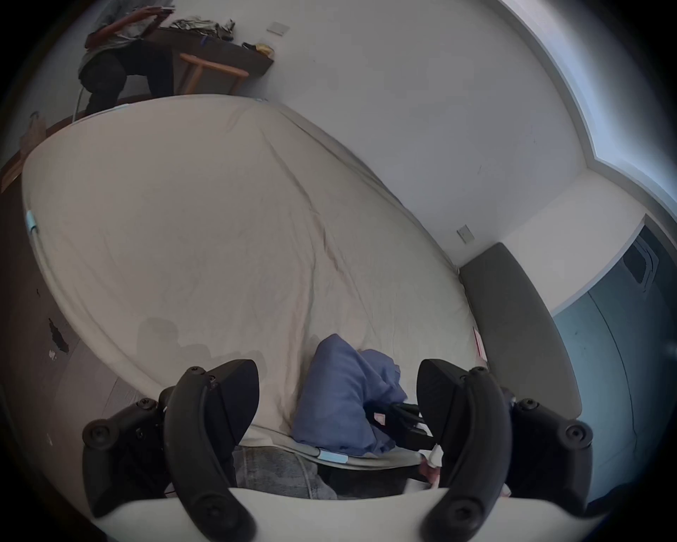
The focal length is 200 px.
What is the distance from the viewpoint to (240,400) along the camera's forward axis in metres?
0.076

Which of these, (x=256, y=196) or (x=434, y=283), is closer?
(x=256, y=196)

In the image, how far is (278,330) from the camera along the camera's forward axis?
273 mm

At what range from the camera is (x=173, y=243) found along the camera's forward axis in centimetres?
21.9

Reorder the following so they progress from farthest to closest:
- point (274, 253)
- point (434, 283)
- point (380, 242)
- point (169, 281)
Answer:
1. point (434, 283)
2. point (380, 242)
3. point (274, 253)
4. point (169, 281)

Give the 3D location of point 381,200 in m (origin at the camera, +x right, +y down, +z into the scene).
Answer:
(0.235, -0.392, 1.041)

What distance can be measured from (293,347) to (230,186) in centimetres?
33.4

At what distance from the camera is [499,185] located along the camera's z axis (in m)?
1.117

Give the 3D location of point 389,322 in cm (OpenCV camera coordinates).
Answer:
(12.3, 12.2, 46.7)

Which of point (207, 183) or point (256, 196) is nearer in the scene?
point (207, 183)

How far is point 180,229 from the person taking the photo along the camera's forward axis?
237mm

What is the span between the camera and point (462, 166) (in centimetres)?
112.0

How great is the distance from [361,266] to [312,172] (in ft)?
1.285

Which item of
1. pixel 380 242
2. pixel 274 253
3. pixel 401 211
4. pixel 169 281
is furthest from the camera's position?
pixel 401 211

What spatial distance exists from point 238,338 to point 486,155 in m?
1.692

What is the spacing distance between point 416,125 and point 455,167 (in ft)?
1.332

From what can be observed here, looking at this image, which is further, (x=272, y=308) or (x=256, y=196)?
(x=256, y=196)

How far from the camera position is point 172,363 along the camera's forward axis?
0.155 metres

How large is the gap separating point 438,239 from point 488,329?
0.820 metres

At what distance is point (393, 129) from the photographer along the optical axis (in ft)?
3.532

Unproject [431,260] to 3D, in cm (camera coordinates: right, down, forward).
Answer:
(53.6, -6.6, 108.4)

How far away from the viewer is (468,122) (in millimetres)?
909

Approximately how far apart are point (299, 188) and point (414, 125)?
3.521ft
